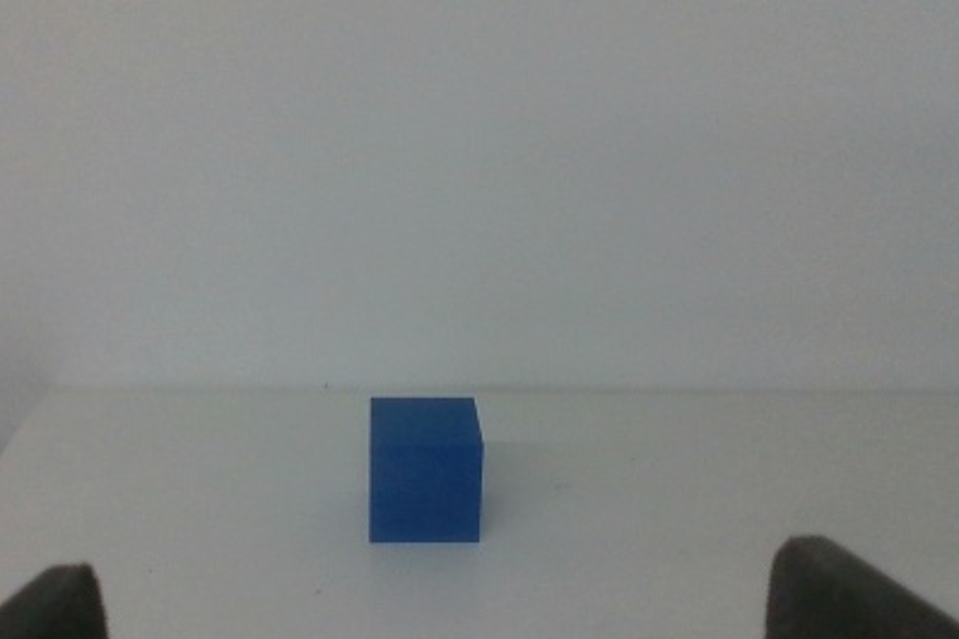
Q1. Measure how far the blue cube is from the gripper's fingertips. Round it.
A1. 0.37 m.

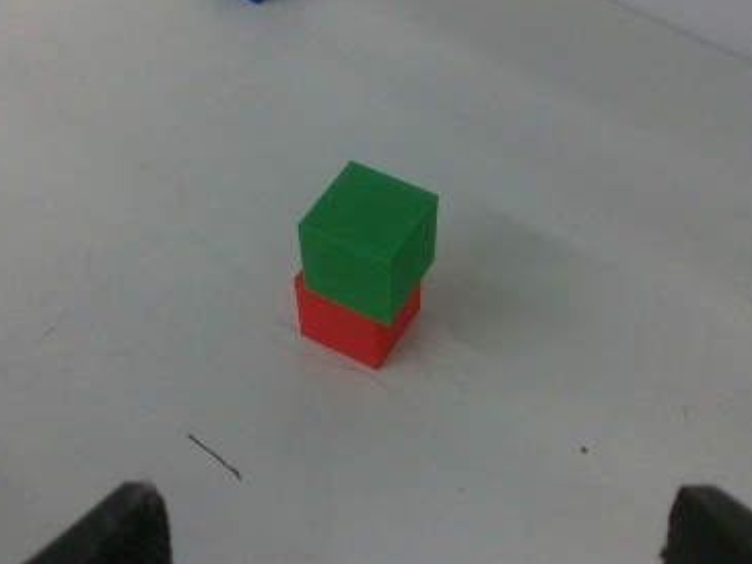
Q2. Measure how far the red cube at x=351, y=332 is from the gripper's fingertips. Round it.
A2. 0.38 m.

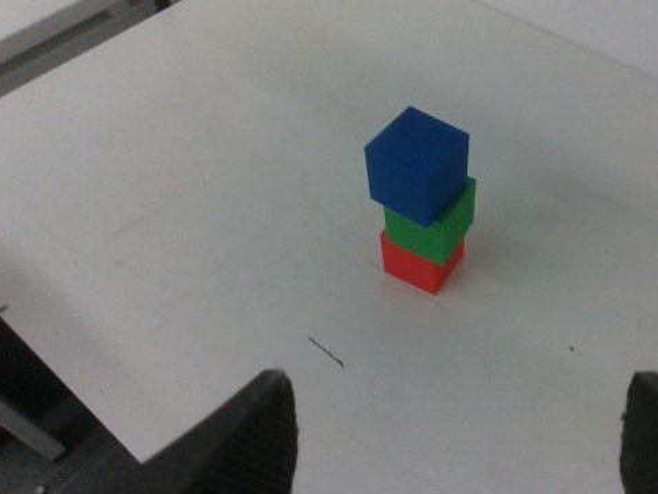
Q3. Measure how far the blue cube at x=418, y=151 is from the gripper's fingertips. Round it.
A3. 0.30 m.

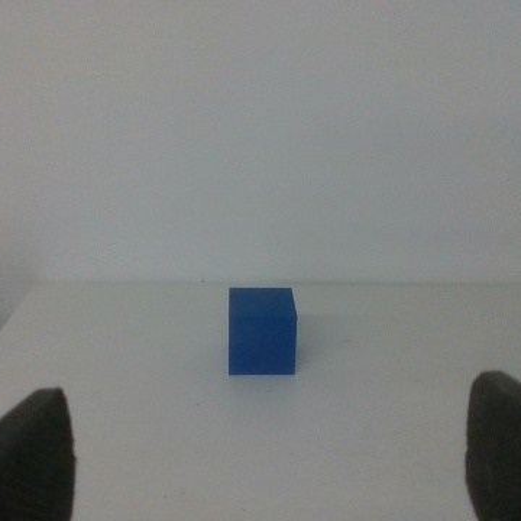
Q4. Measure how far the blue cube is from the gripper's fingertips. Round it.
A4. 0.37 m.

